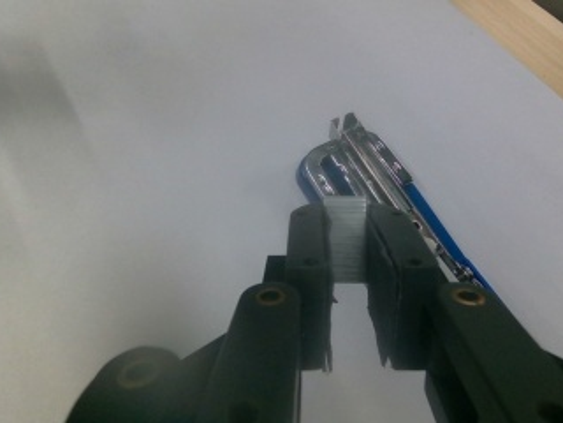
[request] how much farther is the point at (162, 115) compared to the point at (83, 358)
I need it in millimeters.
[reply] 74
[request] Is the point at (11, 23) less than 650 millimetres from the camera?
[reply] yes
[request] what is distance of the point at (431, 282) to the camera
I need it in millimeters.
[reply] 71
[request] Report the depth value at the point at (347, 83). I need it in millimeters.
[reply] 274
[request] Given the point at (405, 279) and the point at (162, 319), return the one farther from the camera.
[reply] point at (162, 319)
